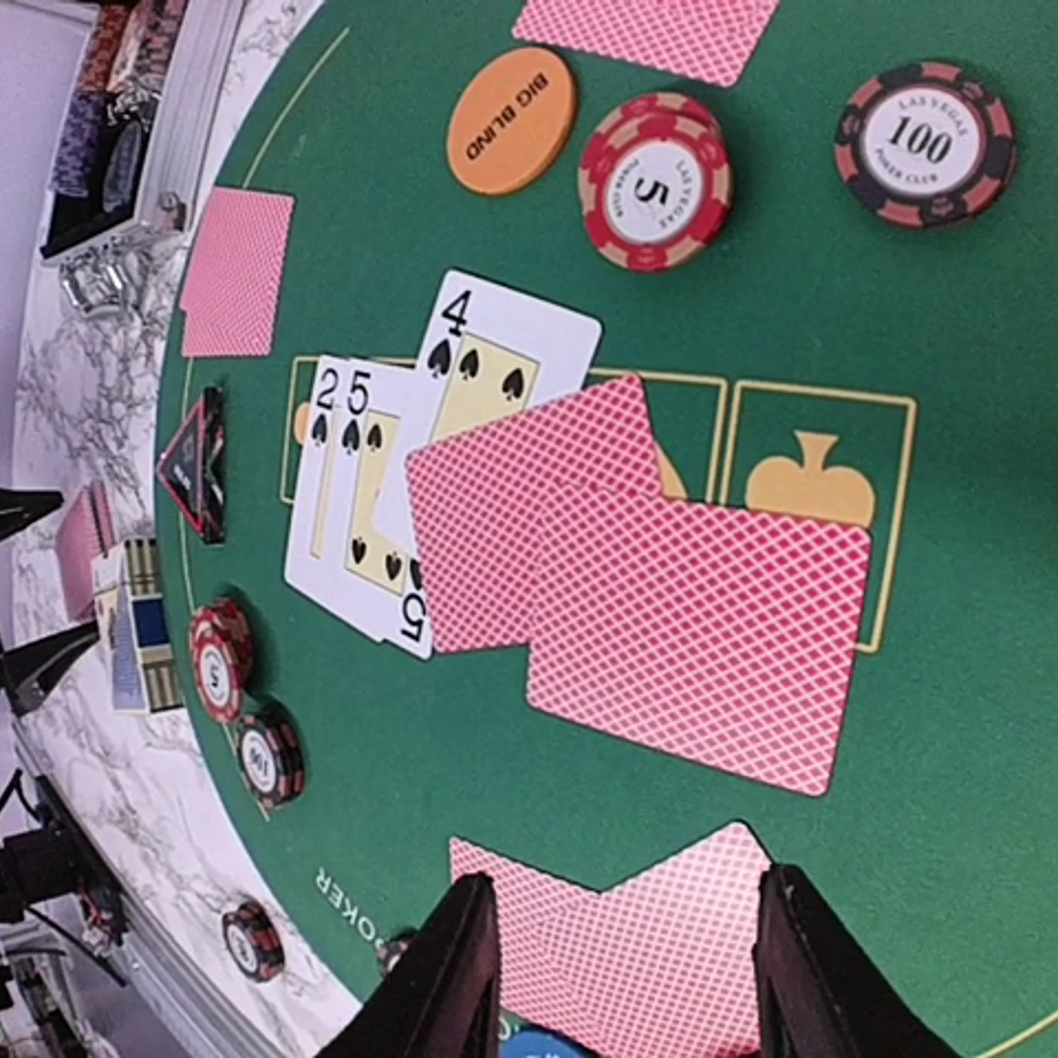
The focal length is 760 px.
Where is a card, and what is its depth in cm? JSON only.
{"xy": [719, 666], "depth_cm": 18.0}
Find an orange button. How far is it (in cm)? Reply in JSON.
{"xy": [514, 115], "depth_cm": 20.4}
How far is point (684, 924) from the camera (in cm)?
18.6
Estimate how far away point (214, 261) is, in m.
0.307
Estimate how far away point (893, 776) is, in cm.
15.7
